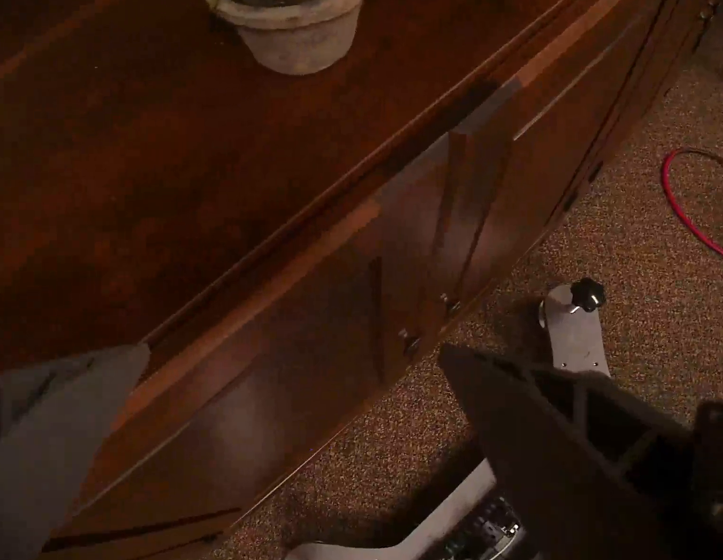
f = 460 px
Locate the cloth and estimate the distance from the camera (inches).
I can't tell, because I don't see any cloth.
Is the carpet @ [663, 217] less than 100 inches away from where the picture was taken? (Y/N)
Y.
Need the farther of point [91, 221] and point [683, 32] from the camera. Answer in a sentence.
Between point [91, 221] and point [683, 32], the object deeper in the scene is point [683, 32].
